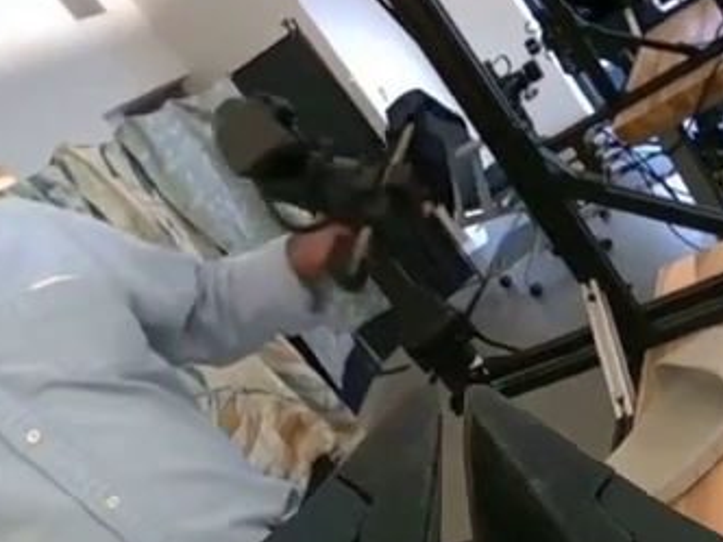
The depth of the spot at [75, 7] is 4.07m.
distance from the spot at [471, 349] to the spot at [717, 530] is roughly 0.44m
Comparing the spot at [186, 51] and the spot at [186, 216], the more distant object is the spot at [186, 51].
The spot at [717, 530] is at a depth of 0.51m.
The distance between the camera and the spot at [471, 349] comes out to 0.92m.
